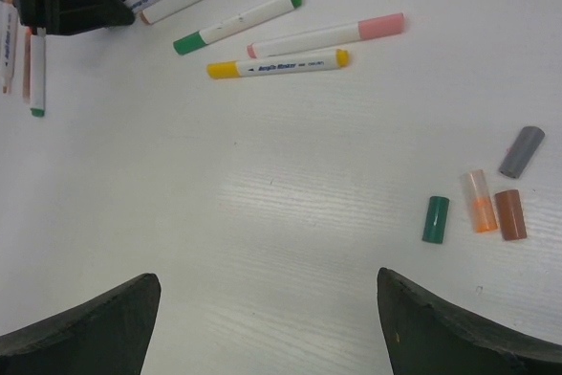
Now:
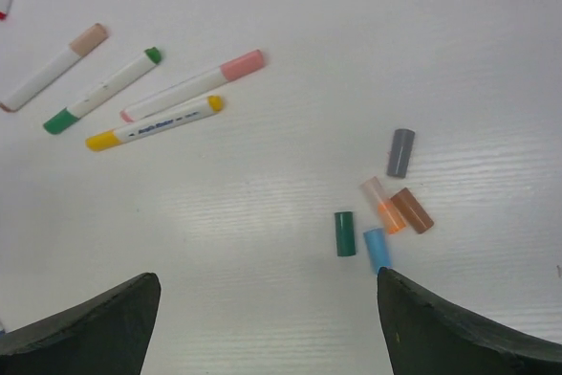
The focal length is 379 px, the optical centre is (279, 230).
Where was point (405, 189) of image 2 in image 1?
[514, 191]
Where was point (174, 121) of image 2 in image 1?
[296, 65]
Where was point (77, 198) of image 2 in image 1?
[184, 118]
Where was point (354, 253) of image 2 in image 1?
[440, 241]
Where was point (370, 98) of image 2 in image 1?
[506, 88]
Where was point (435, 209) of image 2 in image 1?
[539, 220]
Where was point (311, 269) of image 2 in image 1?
[387, 244]
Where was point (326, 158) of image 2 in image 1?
[438, 139]
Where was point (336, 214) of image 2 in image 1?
[433, 198]
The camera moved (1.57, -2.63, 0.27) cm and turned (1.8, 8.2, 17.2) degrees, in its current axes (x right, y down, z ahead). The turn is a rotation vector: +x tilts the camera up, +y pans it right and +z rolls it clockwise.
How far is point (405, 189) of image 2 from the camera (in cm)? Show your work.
Match in image 1: (514, 191)
Lens distortion: small
With the camera's turn undone = (514, 191) rotated by (-1.8, -8.2, -17.2) degrees = (426, 150)
Parallax in y = 150 - 189 = -39 px
Pixels from centre = 150 - 230 = -80 px
Depth = (focal length × move down - pixels from centre × move ahead) / parallax = (379 × (-2.63) - (-80) × 0.27) / (-39) = (-996.77 - (-21.6)) / (-39) = -975.17 / (-39) = 25.0 cm
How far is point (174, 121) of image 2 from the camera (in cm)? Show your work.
Match in image 1: (296, 65)
Lens distortion: small
With the camera's turn undone = (296, 65) rotated by (-1.8, -8.2, -17.2) degrees = (195, 87)
Parallax in y = 87 - 121 = -34 px
Pixels from centre = 87 - 230 = -143 px
Depth = (focal length × move down - pixels from centre × move ahead) / parallax = (379 × (-2.63) - (-143) × 0.27) / (-34) = (-996.77 - (-38.61)) / (-34) = -958.16 / (-34) = 28.2 cm
